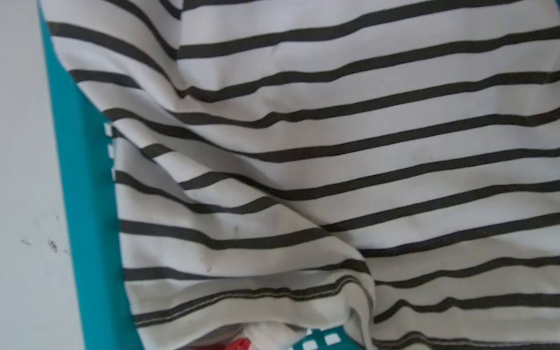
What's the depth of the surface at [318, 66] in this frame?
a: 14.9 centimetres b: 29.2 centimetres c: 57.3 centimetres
a
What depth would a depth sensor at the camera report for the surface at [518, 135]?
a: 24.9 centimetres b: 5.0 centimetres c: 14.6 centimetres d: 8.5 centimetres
c
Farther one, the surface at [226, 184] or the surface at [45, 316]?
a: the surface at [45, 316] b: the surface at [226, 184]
a
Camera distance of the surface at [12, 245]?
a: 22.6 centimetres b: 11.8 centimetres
a
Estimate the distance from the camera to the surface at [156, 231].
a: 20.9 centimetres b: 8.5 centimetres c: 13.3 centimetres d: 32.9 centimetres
c
